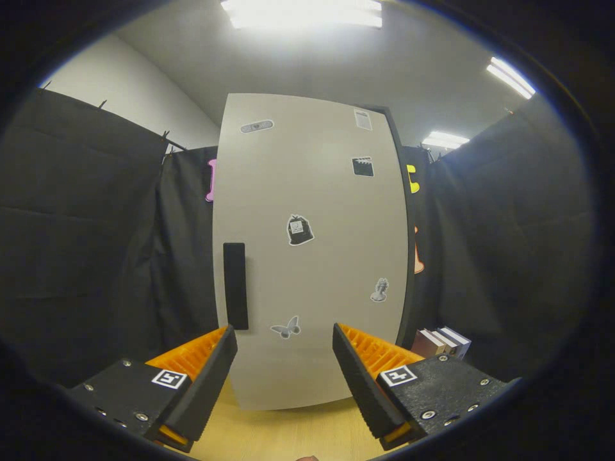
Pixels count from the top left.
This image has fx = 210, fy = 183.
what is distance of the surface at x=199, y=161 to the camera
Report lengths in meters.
1.140
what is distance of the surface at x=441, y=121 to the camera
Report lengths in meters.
2.193
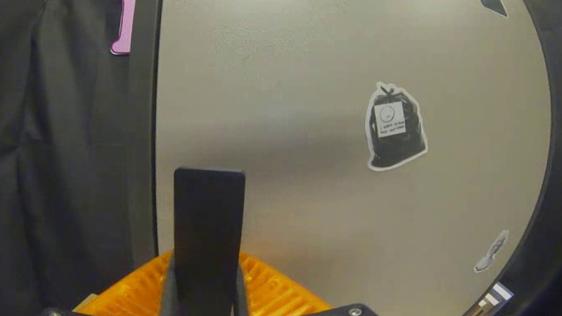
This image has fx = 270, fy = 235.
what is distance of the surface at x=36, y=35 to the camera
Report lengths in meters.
0.682
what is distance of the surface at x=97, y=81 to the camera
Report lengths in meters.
0.797
